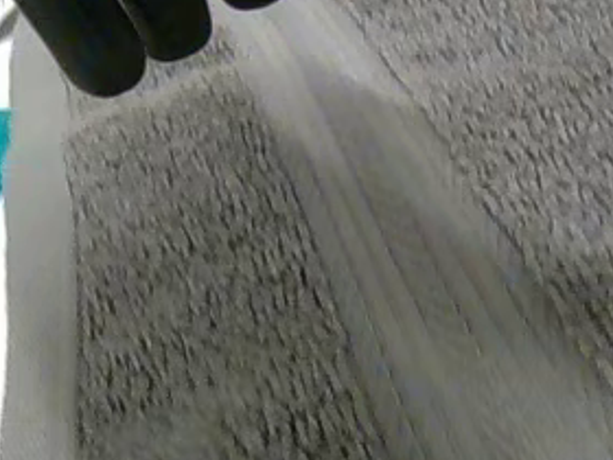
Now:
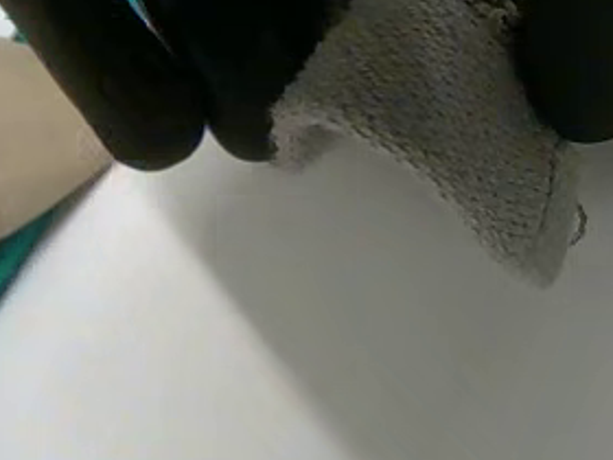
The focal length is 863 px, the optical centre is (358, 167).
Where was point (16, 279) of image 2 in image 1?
out of view
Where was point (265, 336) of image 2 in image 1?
out of view
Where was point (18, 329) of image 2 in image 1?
out of view
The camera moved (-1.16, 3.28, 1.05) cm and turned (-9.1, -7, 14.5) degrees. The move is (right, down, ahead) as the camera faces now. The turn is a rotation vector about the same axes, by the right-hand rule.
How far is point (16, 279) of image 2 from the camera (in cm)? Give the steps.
Same point in image 1: out of view, so can't triangulate
Depth ≈ 19.9 cm
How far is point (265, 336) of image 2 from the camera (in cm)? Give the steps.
Same point in image 1: out of view, so can't triangulate
Depth ≈ 15.0 cm
